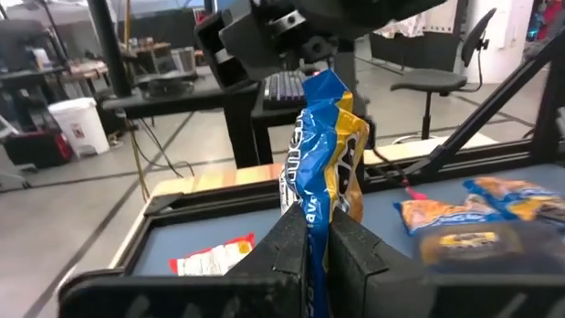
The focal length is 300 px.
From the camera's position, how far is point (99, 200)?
248.9cm

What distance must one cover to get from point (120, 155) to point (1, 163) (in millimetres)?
1212

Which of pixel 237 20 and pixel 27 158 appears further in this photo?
pixel 27 158

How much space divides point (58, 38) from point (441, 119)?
4535mm

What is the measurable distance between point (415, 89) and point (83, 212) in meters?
2.607

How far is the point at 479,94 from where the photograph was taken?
3628 millimetres

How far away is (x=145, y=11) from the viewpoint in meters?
3.769

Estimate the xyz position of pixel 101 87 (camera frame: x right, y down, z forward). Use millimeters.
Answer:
(-2536, -1005, 4162)

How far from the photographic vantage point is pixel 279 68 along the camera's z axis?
0.228 metres

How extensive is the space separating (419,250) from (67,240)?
238.1cm

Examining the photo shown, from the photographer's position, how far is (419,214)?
0.402 m

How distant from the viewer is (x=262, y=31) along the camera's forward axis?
0.681 ft

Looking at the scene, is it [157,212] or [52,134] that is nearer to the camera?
[157,212]

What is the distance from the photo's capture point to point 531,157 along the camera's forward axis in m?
0.537

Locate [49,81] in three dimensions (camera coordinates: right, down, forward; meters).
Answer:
(-2.760, -0.914, 3.517)

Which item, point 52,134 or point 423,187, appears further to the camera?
point 52,134

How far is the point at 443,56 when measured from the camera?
3.753 meters
